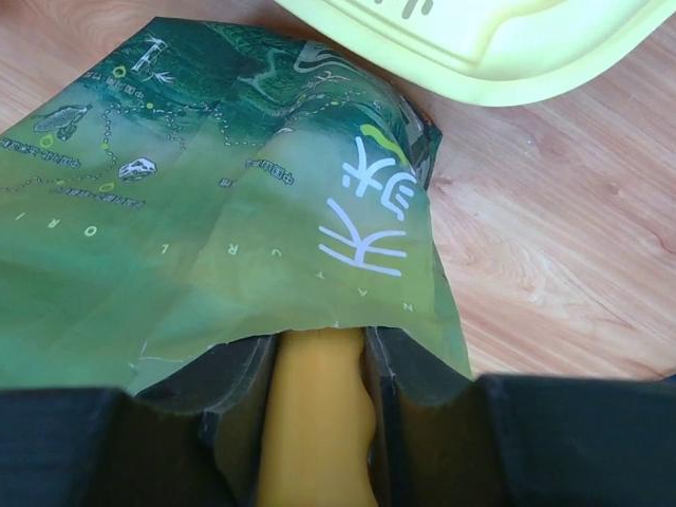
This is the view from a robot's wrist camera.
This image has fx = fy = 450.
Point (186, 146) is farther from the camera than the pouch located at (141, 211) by 0.9 inches.
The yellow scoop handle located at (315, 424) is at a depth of 3.6 inches.
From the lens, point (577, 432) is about 1.3 inches away.
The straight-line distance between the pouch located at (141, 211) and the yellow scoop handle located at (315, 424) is 4.0 inches.
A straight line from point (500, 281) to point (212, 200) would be 10.1 inches long.
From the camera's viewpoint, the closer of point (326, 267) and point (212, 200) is point (326, 267).
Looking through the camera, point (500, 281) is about 13.8 inches away.
